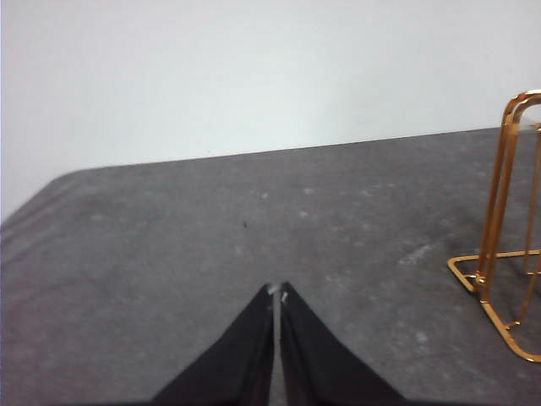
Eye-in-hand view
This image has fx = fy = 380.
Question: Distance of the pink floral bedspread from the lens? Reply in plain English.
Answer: I can't tell, because I don't see any pink floral bedspread.

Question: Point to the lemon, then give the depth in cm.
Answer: There isn't a lemon in this view.

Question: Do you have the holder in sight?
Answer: yes

